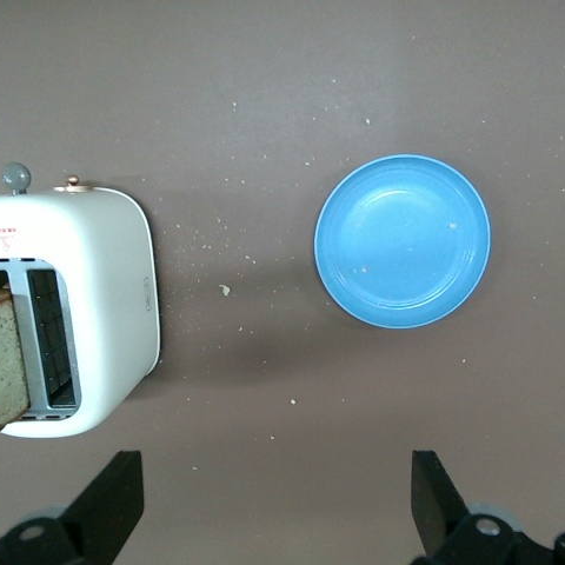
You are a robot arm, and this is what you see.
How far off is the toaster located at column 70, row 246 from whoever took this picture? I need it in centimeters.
about 37.8 cm
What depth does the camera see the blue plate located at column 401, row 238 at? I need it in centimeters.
about 53.2 cm
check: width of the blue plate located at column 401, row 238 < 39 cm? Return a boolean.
true
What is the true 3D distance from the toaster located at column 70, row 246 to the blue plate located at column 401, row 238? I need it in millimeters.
about 345 mm
